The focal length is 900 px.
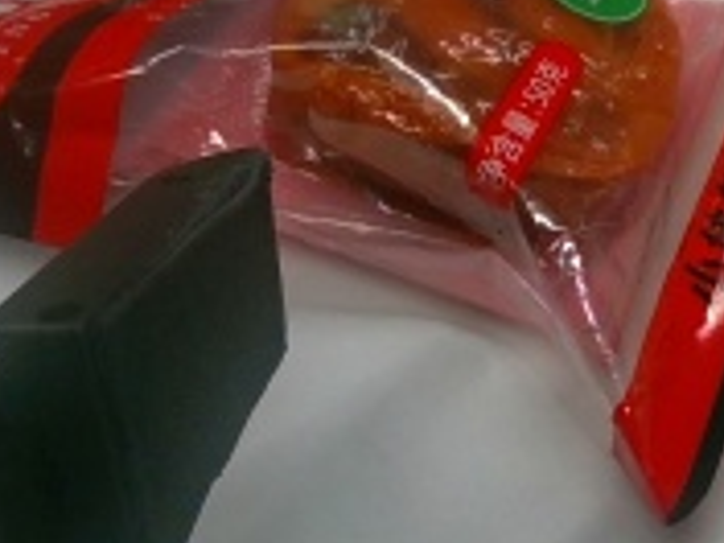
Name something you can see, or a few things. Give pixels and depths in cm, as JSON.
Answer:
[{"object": "snack packet", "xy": [462, 109], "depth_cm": 11.4}]

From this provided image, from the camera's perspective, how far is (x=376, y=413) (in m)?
0.119

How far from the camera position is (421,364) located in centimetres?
12.2

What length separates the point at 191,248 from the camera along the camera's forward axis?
0.080 metres

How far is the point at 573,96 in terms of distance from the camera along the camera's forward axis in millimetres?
117

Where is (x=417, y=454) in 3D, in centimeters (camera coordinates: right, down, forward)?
(0.8, 2.3, 11.6)

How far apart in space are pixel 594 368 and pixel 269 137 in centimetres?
5.3

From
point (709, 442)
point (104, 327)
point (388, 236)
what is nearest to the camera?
point (104, 327)

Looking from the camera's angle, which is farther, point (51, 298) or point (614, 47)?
point (614, 47)

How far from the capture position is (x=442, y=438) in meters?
0.117

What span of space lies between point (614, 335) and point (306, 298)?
0.044 metres

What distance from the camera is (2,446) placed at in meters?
0.072

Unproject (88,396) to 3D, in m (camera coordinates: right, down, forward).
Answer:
(-0.019, 0.009, 0.069)

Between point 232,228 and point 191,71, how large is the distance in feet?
0.151

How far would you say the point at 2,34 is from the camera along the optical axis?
13.1 cm

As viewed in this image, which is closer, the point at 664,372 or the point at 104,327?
the point at 104,327

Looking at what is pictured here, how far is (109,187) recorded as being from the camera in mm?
123

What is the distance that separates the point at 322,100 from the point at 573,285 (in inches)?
1.61
